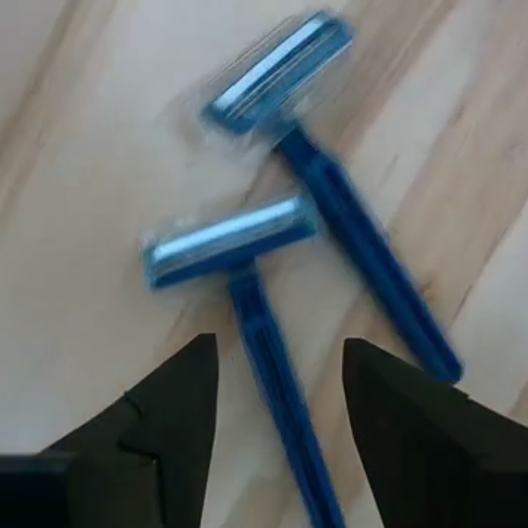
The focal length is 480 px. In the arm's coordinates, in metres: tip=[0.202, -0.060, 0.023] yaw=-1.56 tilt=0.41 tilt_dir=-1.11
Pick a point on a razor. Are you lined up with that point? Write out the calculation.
Razor: at (249, 298)
Spot straight below the gripper: (250, 333)
Gap right in the image ~ 0.000 m
Gap up in the image ~ 0.010 m
Image right, in the arm's axes = (cos(yaw), sin(yaw)) = (cos(-1.56), sin(-1.56)) = (0.011, -1.000)
Image up, in the arm's axes = (-sin(yaw), cos(yaw)) = (1.000, 0.011)
Move = gap right * image right + gap up * image up = 0.000 * (0.011, -1.000) + 0.010 * (1.000, 0.011) = (0.010, 0.000) m
Goal = tip + move = (0.202, -0.060) + (0.010, 0.000) = (0.212, -0.060) m
Length of the move = sqrt(0.010**2 + 0.000**2) = 0.010 m
Lined up (within 0.02 m)? 0.010 < 0.02, so yes
